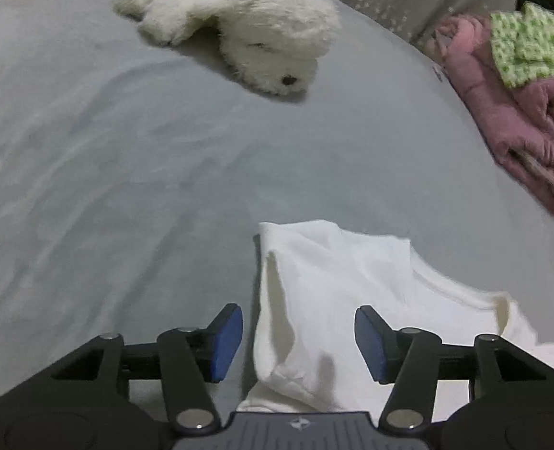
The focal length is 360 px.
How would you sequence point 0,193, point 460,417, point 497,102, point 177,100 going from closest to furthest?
1. point 460,417
2. point 0,193
3. point 177,100
4. point 497,102

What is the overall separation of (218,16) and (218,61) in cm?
5.6

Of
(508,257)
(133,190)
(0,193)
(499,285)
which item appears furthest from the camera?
(508,257)

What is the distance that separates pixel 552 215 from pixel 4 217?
3.501ft

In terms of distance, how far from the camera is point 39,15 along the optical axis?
0.275m

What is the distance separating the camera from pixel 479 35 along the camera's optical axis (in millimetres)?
1425

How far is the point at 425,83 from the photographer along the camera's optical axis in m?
0.826

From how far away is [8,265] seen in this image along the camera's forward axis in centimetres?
14.3

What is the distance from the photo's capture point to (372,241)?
0.918 ft

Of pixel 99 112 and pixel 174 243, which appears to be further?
pixel 99 112

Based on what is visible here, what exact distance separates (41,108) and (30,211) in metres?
0.095

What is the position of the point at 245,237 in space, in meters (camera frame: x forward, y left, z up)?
(0.234, 0.021, -0.008)

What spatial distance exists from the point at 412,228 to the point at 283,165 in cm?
14.7

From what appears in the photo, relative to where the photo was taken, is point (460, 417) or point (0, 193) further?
point (0, 193)

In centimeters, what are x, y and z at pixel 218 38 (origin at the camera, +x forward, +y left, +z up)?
(39.7, 7.6, 23.3)

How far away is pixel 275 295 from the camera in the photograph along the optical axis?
19.7cm

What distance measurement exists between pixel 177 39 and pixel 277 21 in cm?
10.8

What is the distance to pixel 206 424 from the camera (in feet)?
0.188

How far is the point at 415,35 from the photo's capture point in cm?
197.3

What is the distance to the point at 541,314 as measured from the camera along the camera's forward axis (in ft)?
1.269

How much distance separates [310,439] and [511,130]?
887mm

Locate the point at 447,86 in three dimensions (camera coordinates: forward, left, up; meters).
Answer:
(0.998, -0.546, 0.453)

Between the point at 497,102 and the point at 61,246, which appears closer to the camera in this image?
the point at 61,246
